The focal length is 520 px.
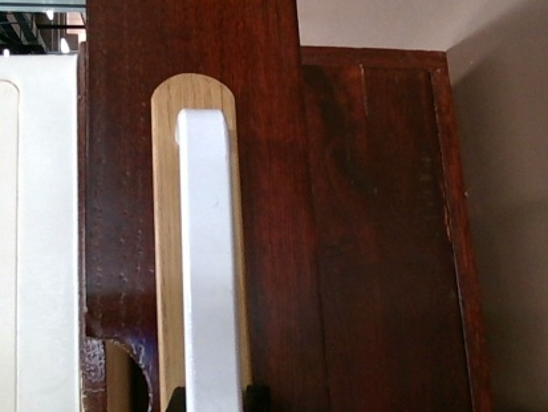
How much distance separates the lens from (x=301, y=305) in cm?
17.5

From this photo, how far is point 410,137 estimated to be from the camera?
0.929ft

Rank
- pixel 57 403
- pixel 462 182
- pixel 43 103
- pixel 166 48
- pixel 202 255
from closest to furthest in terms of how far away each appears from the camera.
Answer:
pixel 202 255 → pixel 166 48 → pixel 57 403 → pixel 43 103 → pixel 462 182

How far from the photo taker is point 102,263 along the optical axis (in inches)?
6.52

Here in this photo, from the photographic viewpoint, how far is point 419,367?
263mm

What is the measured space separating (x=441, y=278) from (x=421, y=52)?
126 mm

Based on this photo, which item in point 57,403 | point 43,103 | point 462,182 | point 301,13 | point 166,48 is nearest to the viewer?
point 166,48

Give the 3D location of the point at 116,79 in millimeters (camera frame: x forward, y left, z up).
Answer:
(172, 53, 42)

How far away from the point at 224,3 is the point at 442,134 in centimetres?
15.4

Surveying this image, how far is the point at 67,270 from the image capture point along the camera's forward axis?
24.4 centimetres

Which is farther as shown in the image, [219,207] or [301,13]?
[301,13]

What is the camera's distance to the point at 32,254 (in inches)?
9.55

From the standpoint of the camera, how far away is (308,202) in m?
0.180

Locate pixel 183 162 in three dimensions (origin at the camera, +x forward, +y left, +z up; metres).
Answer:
(0.146, 0.026, 0.012)

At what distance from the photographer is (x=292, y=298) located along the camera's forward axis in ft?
0.571

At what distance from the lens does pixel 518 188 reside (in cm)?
23.8

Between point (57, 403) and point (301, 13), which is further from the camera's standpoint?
point (301, 13)

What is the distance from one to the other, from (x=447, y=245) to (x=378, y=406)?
0.091 m

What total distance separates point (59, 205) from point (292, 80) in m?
0.137

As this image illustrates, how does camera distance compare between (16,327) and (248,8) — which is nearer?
(248,8)

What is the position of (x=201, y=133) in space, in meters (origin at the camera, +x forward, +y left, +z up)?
(0.148, 0.021, 0.021)

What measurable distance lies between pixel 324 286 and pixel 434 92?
12.5cm

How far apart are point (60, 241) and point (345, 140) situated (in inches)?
6.06
